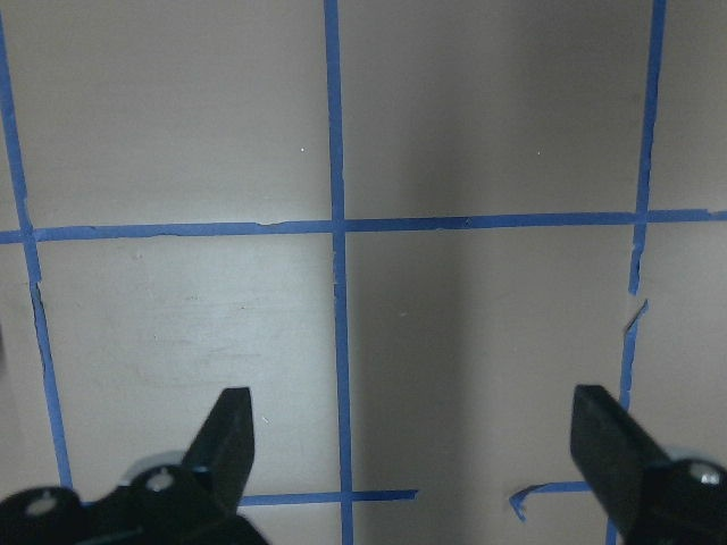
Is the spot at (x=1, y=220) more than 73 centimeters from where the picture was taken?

no

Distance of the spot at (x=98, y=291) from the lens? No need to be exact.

42 centimeters

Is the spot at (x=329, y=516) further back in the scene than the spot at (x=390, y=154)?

yes

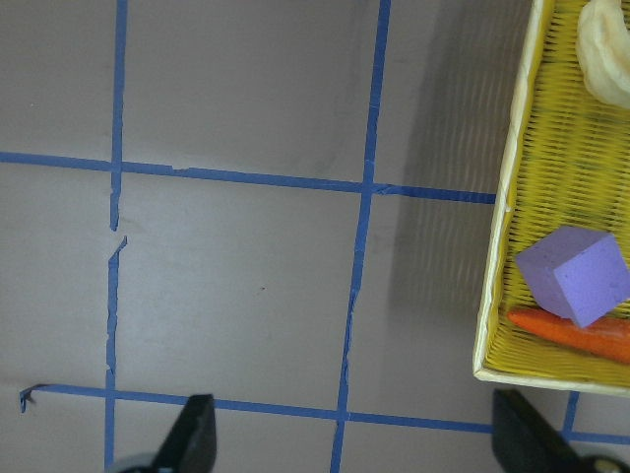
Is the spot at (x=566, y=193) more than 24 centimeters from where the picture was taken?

yes

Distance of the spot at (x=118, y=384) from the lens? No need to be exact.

48 centimeters

